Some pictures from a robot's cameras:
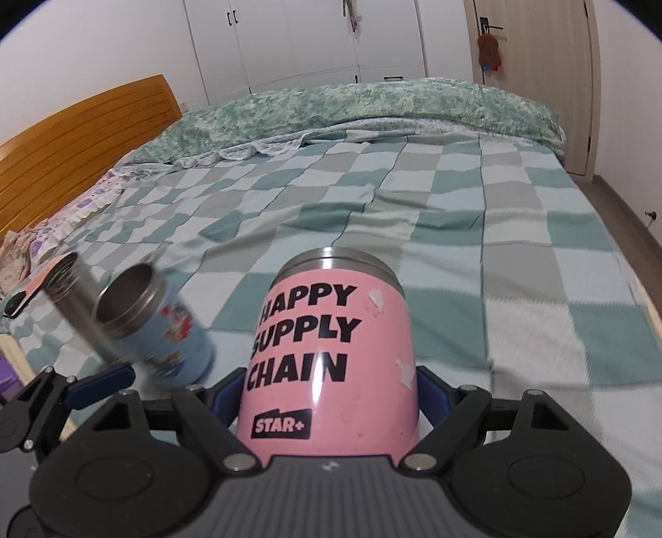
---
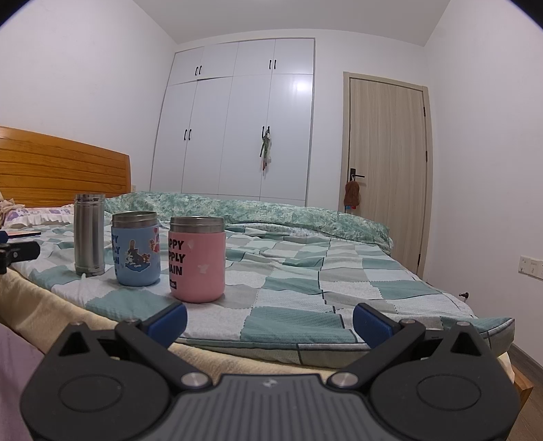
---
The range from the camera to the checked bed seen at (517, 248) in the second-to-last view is 0.32 m.
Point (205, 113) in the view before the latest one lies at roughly 1.09 m from the camera.
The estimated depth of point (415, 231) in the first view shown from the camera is 0.41 m.
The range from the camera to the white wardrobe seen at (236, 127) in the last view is 2.42 m.
